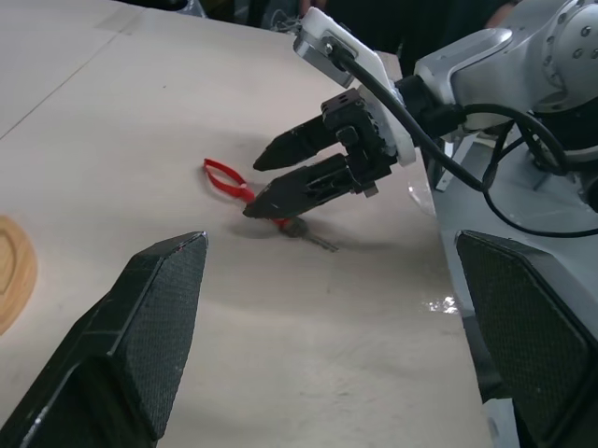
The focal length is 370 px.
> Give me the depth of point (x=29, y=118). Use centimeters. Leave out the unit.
34
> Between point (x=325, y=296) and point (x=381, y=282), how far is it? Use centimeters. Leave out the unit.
4
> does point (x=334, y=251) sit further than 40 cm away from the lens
no
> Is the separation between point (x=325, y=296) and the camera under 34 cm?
yes
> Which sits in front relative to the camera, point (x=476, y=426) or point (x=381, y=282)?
point (x=476, y=426)
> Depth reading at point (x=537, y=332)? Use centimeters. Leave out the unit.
7
